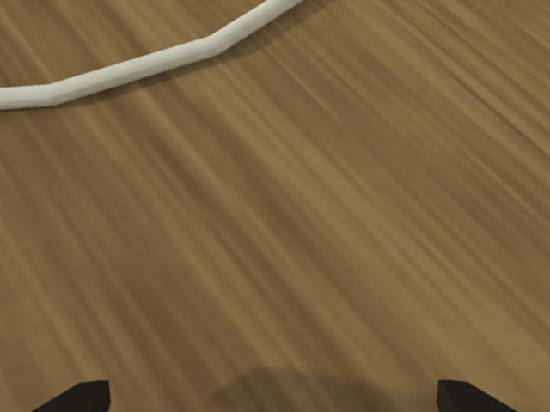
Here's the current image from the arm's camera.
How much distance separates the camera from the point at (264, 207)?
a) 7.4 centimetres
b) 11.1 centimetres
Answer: b
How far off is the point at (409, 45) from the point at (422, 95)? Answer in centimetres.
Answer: 1.6 centimetres
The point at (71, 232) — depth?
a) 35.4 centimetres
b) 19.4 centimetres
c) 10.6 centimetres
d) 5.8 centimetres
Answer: c
